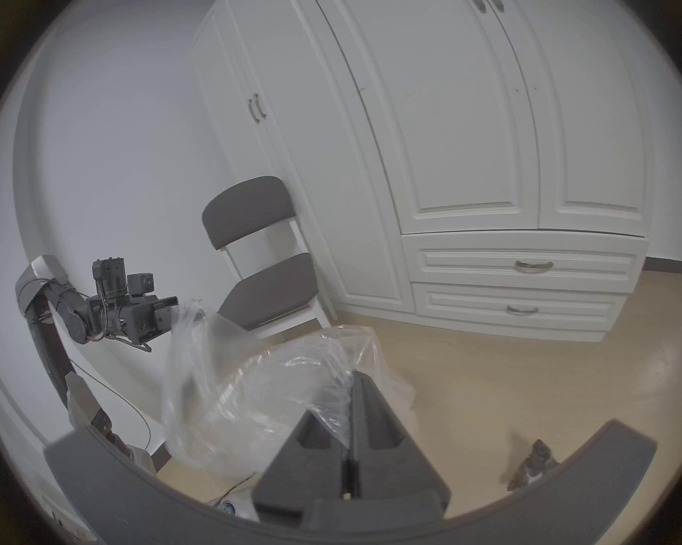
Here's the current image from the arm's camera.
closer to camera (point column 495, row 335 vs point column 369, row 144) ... Point column 369, row 144.
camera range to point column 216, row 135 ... 81.2 centimetres.
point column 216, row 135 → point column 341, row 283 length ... 107.8 centimetres.
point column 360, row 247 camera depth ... 72.3 centimetres.
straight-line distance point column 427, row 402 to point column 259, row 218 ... 91.4 centimetres.
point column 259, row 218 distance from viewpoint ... 72.6 centimetres.
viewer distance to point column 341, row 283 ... 91.6 centimetres.
